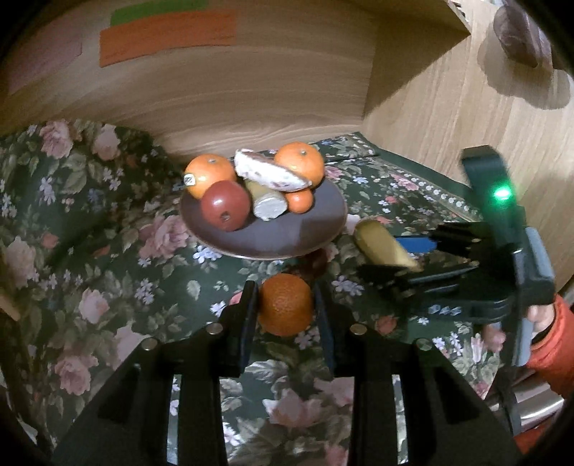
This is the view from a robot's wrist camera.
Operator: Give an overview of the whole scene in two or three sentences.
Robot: A table is covered with a dark cloth printed with pink and white flowers, and a dark plate on it holds several orange, red and pale items that look like fruit. A black gripper in the foreground has an orange, round item between its fingers. On the right, another black gripper with a green light holds a yellowish item, and a hand with a reddish-orange sleeve is beside it.
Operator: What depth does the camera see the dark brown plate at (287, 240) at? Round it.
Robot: 9 inches
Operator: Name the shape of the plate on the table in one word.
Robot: Round
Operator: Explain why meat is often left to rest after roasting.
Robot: Resting helps the meat keep more of its juices when it is sliced.
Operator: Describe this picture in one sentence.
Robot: A black gripper holds an orange, round item above a table with a dark floral cloth, where a dark plate of fruit-like items sits near another gripper.
